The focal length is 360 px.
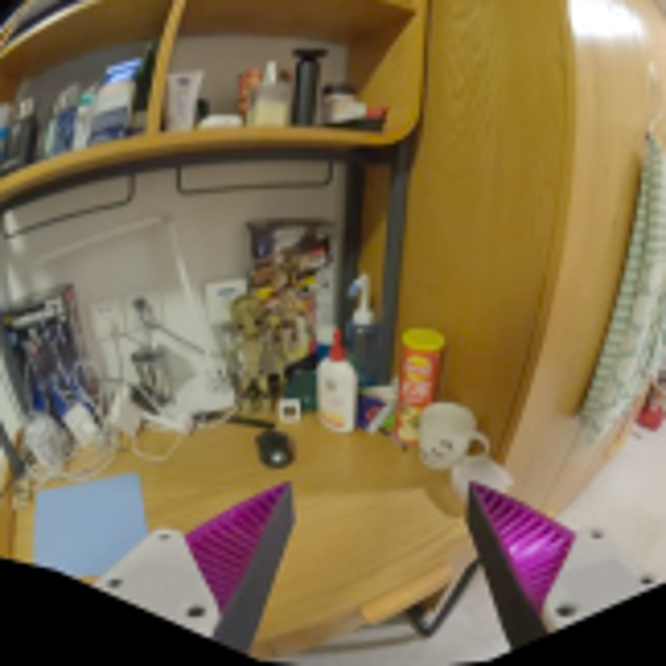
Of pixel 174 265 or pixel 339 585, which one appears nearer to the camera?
pixel 339 585

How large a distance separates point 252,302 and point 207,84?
48.5 centimetres

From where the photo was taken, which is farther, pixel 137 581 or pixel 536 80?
pixel 536 80

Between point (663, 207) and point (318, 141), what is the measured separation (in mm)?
595

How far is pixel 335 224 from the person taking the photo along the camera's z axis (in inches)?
32.24

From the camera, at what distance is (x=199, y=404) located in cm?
73.7

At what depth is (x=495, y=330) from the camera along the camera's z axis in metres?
0.52

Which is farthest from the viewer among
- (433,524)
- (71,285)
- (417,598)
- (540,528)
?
(71,285)

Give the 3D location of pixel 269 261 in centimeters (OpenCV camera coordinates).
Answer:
(-13.6, -15.2, 74.3)

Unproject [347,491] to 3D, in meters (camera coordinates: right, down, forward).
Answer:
(0.019, 0.261, 0.557)

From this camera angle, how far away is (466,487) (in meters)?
0.51

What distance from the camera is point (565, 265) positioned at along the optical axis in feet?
1.30

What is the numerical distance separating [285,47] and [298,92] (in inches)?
11.62

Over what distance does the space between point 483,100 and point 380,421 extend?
0.61 m

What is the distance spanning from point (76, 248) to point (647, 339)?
1.23 m

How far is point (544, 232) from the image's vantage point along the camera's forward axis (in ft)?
1.32

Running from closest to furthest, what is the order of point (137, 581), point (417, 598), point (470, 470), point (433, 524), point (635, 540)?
point (137, 581), point (417, 598), point (433, 524), point (470, 470), point (635, 540)

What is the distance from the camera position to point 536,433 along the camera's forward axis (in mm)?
563

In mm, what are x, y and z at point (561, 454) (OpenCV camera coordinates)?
(560, 300, 726)

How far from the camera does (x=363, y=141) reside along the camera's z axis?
1.691ft

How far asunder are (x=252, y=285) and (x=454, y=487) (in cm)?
56.1

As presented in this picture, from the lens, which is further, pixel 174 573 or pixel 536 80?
pixel 536 80

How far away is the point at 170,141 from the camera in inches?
15.64
